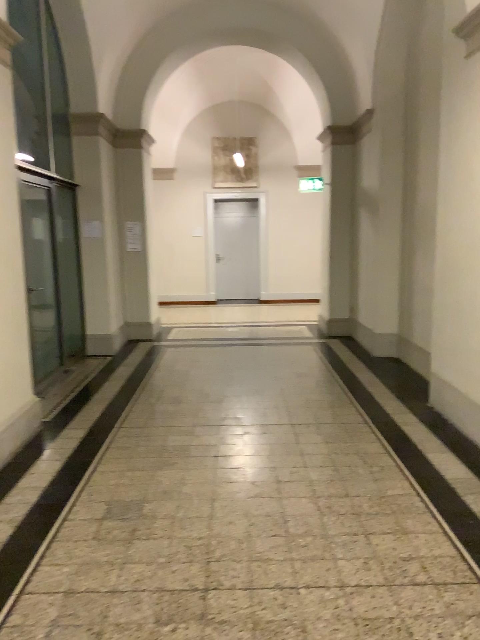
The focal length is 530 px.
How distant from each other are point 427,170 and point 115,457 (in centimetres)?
350

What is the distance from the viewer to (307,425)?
14.0 feet

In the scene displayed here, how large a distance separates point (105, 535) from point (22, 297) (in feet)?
6.23

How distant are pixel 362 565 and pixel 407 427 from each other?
1826 mm

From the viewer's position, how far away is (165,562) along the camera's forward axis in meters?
2.52

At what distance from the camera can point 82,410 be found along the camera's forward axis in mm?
4734

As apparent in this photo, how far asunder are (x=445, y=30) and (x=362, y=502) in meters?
3.75

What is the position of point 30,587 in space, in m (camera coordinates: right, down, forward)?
(-0.93, 1.22, 2.36)

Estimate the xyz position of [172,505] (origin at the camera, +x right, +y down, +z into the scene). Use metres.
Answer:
(-0.38, 1.10, 3.05)

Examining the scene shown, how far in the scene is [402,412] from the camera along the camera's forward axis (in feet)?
14.6

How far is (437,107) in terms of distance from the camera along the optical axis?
4.42 meters

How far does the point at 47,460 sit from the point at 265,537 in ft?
5.83

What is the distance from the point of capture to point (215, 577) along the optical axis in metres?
2.41

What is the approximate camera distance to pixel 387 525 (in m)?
2.81

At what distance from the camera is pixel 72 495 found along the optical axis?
10.3 feet

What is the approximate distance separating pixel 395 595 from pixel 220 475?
1.40m

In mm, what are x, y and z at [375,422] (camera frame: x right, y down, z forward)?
(1098, 884, 4285)

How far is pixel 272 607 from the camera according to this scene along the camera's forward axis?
221cm
